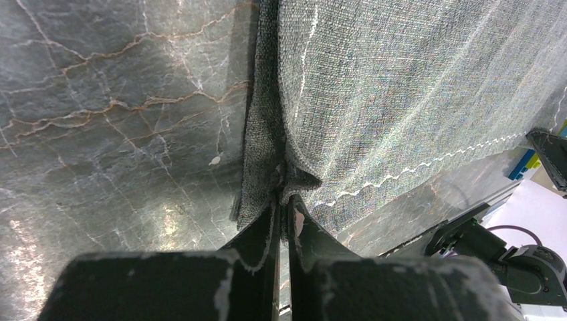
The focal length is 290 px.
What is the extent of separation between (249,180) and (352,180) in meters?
0.084

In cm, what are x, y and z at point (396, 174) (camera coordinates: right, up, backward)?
(8.6, -1.0, -22.8)

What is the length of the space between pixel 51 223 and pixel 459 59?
232mm

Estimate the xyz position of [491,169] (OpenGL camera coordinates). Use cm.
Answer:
(29.9, -1.2, -42.0)

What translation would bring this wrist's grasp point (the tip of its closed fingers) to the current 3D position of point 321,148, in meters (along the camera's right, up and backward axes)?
(0.019, 0.025, -0.001)

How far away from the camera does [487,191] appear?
1.603 feet

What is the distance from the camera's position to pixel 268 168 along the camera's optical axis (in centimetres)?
13.8

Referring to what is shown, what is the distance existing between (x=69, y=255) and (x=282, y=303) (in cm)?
7.8

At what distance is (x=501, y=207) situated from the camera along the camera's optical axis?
2.278ft

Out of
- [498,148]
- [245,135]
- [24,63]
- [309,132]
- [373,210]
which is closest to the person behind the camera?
[24,63]

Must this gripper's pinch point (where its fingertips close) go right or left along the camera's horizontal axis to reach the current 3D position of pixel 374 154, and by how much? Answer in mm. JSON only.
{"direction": "right", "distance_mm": 58}

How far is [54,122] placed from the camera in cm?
7.8

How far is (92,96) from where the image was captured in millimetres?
80

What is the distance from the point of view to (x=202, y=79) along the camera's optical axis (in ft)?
0.316

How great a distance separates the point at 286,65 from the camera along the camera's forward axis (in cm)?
11.1

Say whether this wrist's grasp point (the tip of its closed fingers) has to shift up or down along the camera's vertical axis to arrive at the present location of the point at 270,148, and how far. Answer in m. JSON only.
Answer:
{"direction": "up", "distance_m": 0.024}

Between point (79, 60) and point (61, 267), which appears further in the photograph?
point (61, 267)

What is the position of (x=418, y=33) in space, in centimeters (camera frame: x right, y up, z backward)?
(6.7, 6.6, -14.9)

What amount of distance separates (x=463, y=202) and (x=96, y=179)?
466 millimetres

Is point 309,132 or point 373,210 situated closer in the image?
point 309,132

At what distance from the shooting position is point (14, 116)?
7.3 centimetres

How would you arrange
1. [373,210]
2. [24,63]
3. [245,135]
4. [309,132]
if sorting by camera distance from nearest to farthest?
[24,63], [245,135], [309,132], [373,210]

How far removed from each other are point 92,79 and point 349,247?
0.231 m

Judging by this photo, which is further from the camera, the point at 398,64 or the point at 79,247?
the point at 398,64

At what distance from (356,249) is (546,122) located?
14.55 inches

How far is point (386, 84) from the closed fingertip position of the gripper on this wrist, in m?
0.083

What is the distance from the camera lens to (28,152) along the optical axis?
7.8 centimetres
